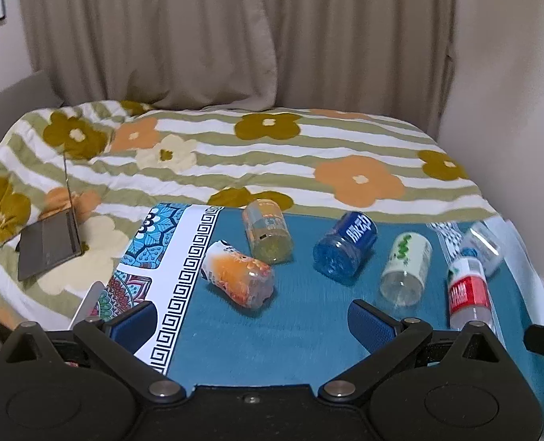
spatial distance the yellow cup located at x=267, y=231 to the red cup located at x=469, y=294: 0.286 meters
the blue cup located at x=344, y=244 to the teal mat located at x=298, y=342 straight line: 0.134 meters
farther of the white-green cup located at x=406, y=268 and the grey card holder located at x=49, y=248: the grey card holder
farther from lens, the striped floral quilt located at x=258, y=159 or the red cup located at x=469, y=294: the striped floral quilt
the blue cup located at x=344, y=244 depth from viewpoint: 0.371 meters
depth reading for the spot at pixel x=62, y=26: 0.996 meters
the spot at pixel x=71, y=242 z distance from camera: 0.678 meters
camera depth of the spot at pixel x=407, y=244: 0.375 meters
